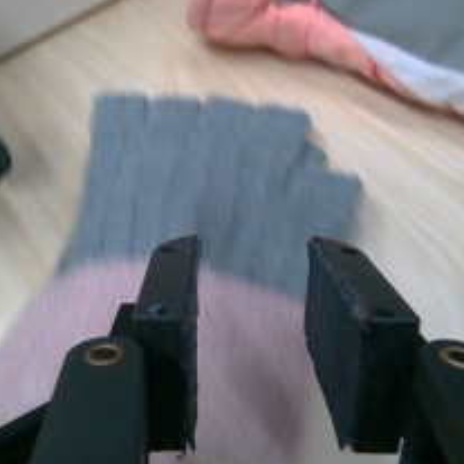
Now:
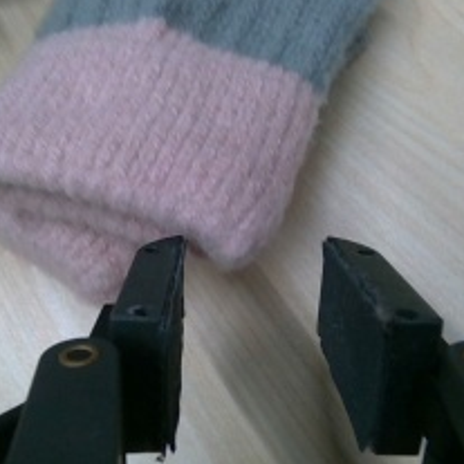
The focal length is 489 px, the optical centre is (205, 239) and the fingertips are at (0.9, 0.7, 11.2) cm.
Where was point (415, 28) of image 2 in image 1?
[381, 236]
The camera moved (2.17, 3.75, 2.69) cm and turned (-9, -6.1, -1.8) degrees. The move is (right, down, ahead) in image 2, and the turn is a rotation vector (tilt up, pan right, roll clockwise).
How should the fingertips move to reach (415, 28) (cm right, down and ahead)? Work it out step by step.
Same point in image 1: (381, 236)
Lens distortion: small
Without the rotation = (381, 236) rotated by (9, 6.1, 1.8) degrees = (446, 163)
Parallax in y = 163 - 28 = 135 px
Pixels from centre = 163 - 239 = -76 px
Depth = (focal length · move down - pixels from centre · move ahead) / parallax = (489 · 3.75 - (-76) · 2.69) / 135 = (1833.75 - (-204.44)) / 135 = 2038.19 / 135 = 15.1 cm
Right of the camera = (x - centre x) · depth / focal length = (415 - 205) · 15.1 / 489 = 6.5 cm
Down from the camera = (y - centre y) · depth / focal length = (28 - 239) · 15.1 / 489 = -6.5 cm
From the fingertips = (right, down, depth) - fingertips = (6.5, -6.5, 15.1) - (0.9, 0.7, 11.2) = (5.6, -7.2, 3.9) cm
If I closed now, would that point be between the fingertips? no
